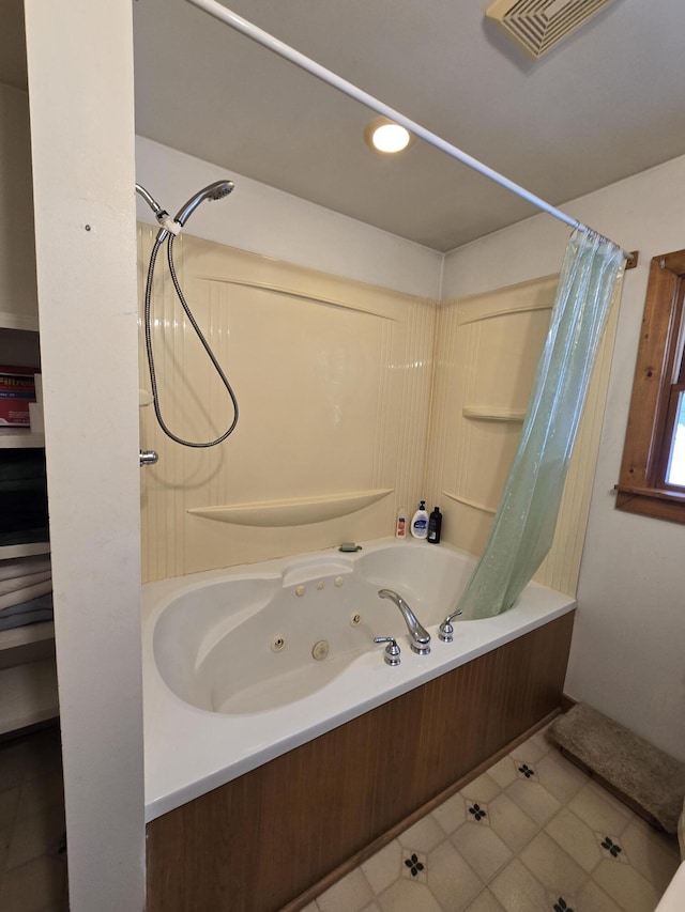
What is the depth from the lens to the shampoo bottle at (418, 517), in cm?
215.4
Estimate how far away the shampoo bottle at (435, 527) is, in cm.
211.1
